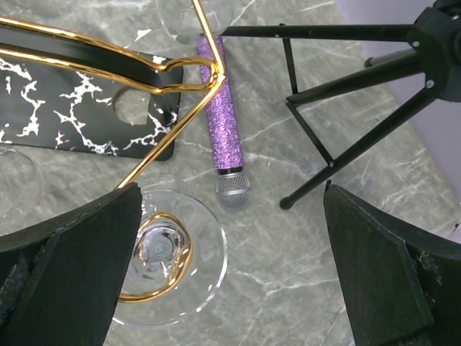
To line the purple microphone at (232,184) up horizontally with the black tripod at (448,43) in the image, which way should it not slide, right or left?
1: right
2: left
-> 2
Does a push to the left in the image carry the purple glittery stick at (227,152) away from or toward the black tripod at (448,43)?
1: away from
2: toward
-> 1
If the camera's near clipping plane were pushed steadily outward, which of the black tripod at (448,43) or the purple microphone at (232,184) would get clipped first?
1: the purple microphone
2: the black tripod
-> 2
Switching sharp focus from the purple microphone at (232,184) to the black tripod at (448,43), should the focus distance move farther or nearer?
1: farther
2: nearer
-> 2
